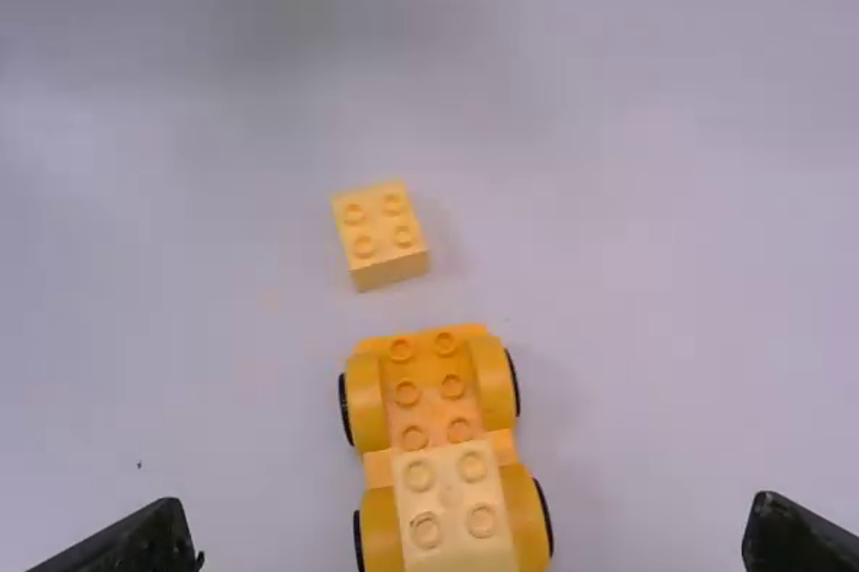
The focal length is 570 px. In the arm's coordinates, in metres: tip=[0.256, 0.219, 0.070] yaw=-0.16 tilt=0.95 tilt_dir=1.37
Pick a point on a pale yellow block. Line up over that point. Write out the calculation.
Pale yellow block: at (457, 532)
Where the gripper would land: (455, 565)
Error right in the picture ≈ 0.000 m
Error up in the picture ≈ 0.008 m
Picture right, in the arm's axes = (cos(yaw), sin(yaw)) = (cos(-0.16), sin(-0.16)) = (0.987, -0.159)
Picture up, in the arm's axes = (-sin(yaw), cos(yaw)) = (0.159, 0.987)
Move = error right · picture right + error up · picture up = 0.000 · (0.987, -0.159) + 0.008 · (0.159, 0.987) = (0.001, 0.008) m
New position = tip + move = (0.256, 0.219) + (0.001, 0.008) = (0.257, 0.227) m
Length of the move = √(0.001² + 0.008²) = 0.008 m
Lined up before the move (within 0.02 m)? 0.008 < 0.02, so yes
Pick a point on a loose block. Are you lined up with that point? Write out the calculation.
Loose block: at (380, 235)
Where the gripper would land: (455, 565)
Error right in the picture ≈ -0.031 m
Error up in the picture ≈ 0.122 m
Picture right, in the arm's axes = (cos(yaw), sin(yaw)) = (cos(-0.16), sin(-0.16)) = (0.987, -0.159)
Picture up, in the arm's axes = (-sin(yaw), cos(yaw)) = (0.159, 0.987)
Move = error right · picture right + error up · picture up = -0.031 · (0.987, -0.159) + 0.122 · (0.159, 0.987) = (-0.011, 0.125) m
New position = tip + move = (0.256, 0.219) + (-0.011, 0.125) = (0.245, 0.344) m
Length of the move = √((-0.011)² + 0.125²) = 0.125 m
Lined up (within 0.02 m)? 0.125 ≥ 0.02, so no
